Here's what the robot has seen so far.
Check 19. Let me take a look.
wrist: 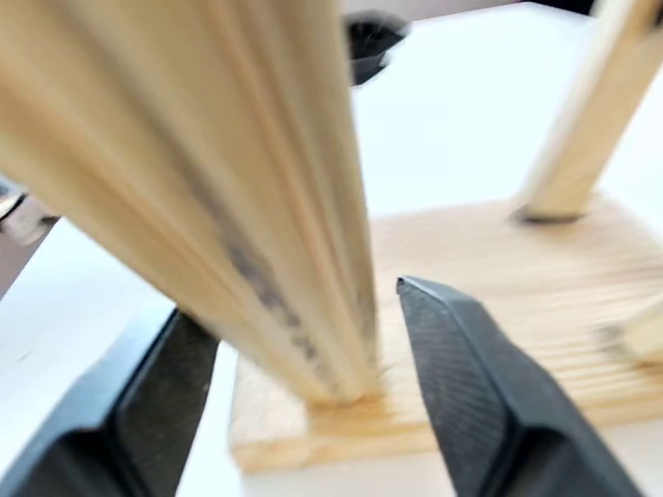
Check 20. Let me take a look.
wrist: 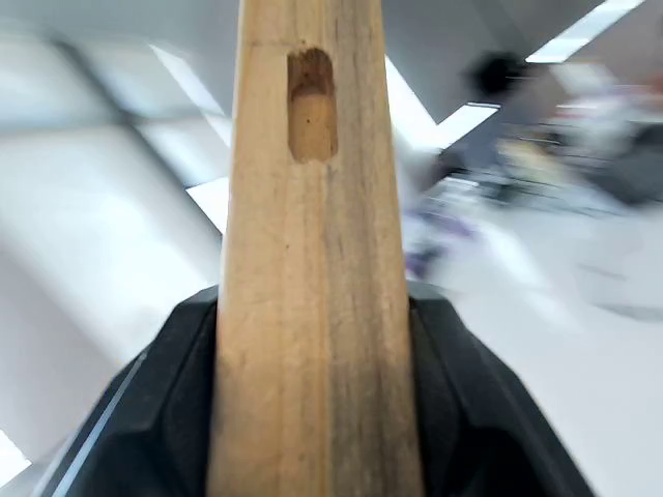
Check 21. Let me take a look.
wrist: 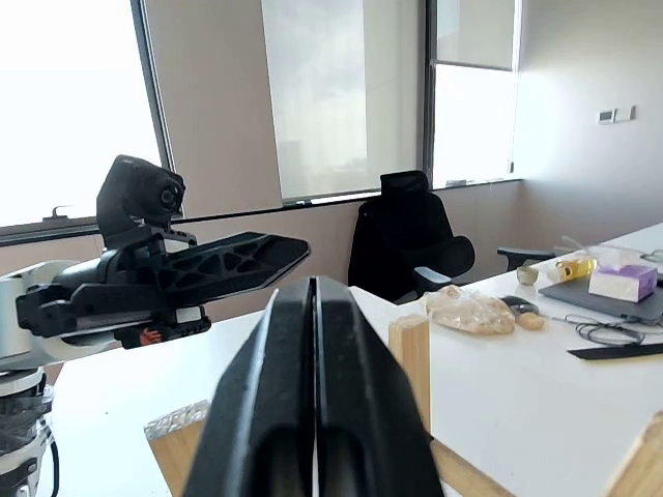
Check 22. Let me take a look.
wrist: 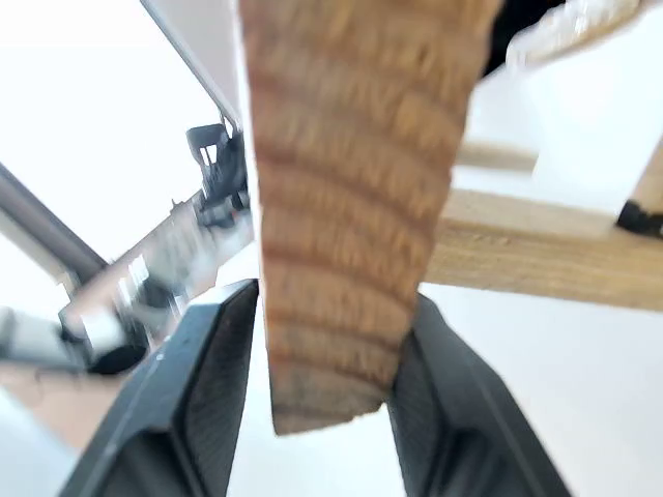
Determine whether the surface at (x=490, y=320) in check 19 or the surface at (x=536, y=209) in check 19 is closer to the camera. the surface at (x=490, y=320) in check 19
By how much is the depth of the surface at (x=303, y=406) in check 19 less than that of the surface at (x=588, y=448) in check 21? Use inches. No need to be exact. 10 inches
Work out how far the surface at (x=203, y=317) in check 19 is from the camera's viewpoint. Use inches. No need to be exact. 3 inches
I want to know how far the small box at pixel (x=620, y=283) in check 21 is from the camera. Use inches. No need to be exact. 29 inches
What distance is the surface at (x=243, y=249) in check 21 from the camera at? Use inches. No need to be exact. 7 inches
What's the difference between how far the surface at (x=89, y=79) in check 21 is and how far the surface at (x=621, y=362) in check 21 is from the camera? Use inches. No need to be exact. 26 inches
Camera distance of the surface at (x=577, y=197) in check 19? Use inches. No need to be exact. 7 inches
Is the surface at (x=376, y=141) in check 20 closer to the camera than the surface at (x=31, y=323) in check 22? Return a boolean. true
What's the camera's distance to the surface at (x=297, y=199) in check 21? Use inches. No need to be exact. 65 inches
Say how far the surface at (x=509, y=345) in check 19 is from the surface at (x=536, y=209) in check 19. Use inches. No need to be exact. 7 inches
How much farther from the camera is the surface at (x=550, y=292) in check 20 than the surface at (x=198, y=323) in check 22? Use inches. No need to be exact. 20 inches
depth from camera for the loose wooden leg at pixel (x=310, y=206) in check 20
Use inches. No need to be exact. 3 inches
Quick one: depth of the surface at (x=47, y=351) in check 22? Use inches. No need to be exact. 14 inches
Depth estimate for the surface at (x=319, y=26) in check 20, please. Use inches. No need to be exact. 3 inches
